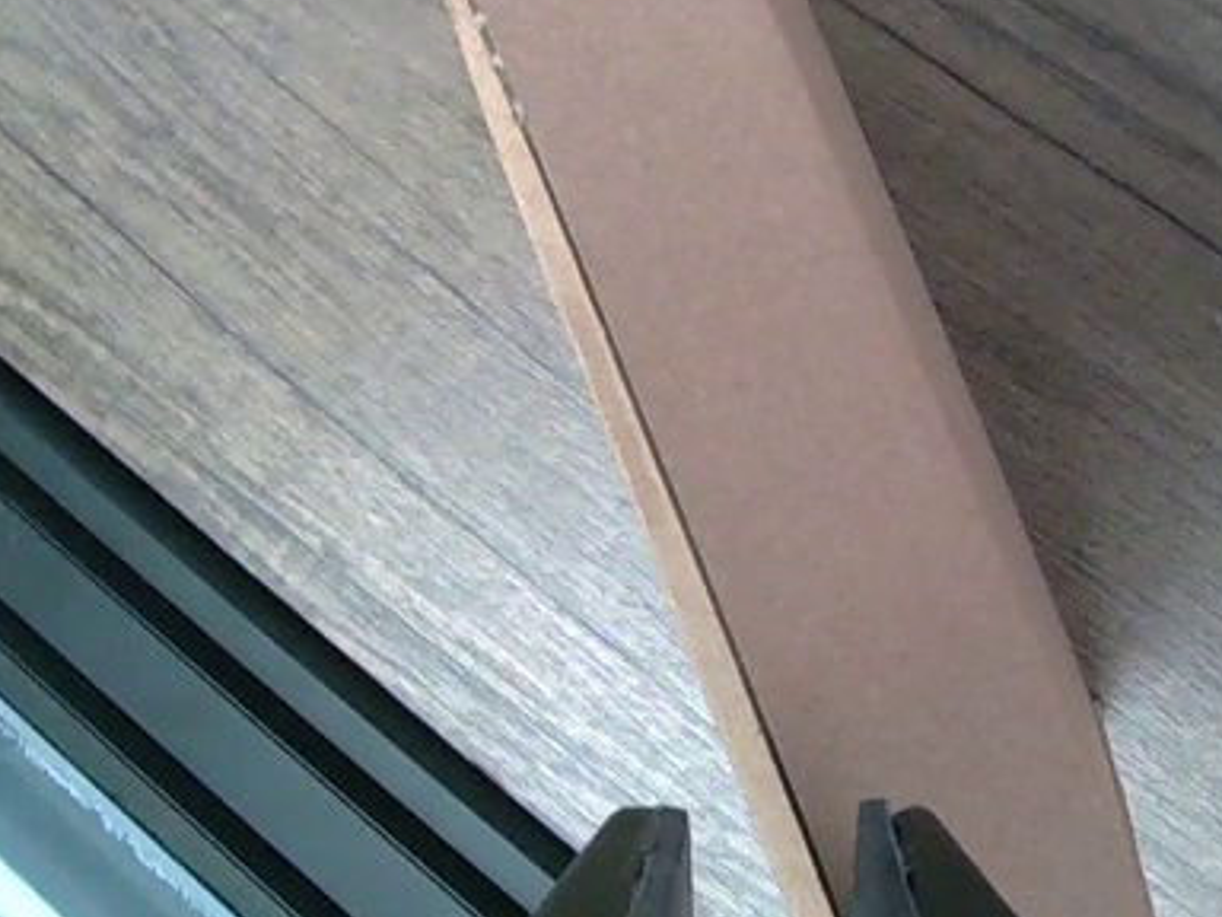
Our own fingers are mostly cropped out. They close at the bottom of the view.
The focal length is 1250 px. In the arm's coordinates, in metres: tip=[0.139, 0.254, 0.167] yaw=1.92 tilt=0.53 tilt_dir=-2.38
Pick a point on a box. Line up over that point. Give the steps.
Box: at (844, 558)
Where the gripper would land: (828, 806)
Offset right in the picture: about 0.001 m
Offset up in the picture: about 0.024 m
Picture right, in the arm's axes = (cos(yaw), sin(yaw)) = (cos(1.92), sin(1.92)) = (-0.342, 0.940)
Picture up, in the arm's axes = (-sin(yaw), cos(yaw)) = (-0.940, -0.342)
Move = offset right * picture right + offset up * picture up = 0.001 * (-0.342, 0.940) + 0.024 * (-0.940, -0.342) = (-0.023, -0.007) m
New position = tip + move = (0.139, 0.254) + (-0.023, -0.007) = (0.116, 0.247) m
Length of the move = sqrt((-0.023)^2 + (-0.007)^2) = 0.024 m
Lined up before the move (within 0.02 m)? 0.024 >= 0.02, so no
